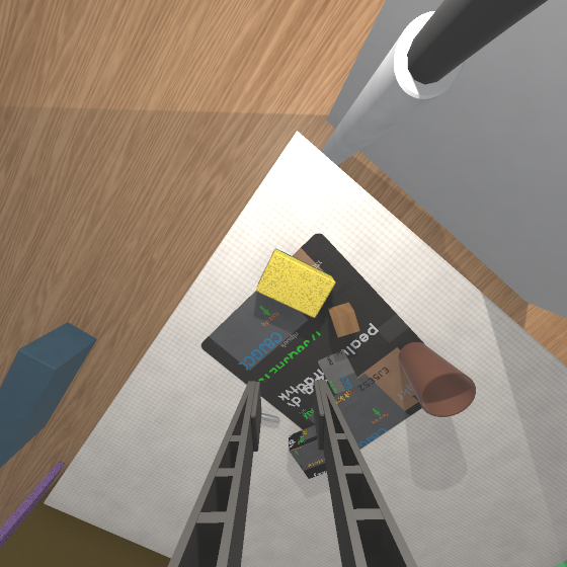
Question: Estimate the true distance between the cup at pixel (442, 389) and the plug at pixel (270, 418).
Answer: Straight-line distance, the cup at pixel (442, 389) to the plug at pixel (270, 418): 31.9 centimeters.

Question: Let me know the depth of the card at pixel (338, 372).
Answer: The image puts the card at pixel (338, 372) at a depth of 48.0 centimeters.

Question: Distance of the card at pixel (338, 372) relative to the block at pixel (343, 319)?
Answer: Straight-line distance, the block at pixel (343, 319) to the card at pixel (338, 372): 13.5 centimeters.

Question: Can you tell how far the spot at (122, 187) is from the camera?
Answer: The spot at (122, 187) sits 101.9 centimeters from the camera.

Question: whether the plug at pixel (270, 418) is farther from the viewer than the cup at pixel (442, 389)
Answer: Yes

Question: distance from camera to the block at pixel (343, 319)?
Answer: The camera is separated from the block at pixel (343, 319) by 40.6 centimeters.

Question: Tell me the distance from the viewpoint to the spot at (63, 237).
Answer: Measured from the camera, the spot at (63, 237) is 108.3 centimeters away.

Question: What's the spatial distance between the sponge at pixel (295, 284) and the box at pixel (307, 452)?
Answer: The actual distance between the sponge at pixel (295, 284) and the box at pixel (307, 452) is close to 35.1 centimeters.

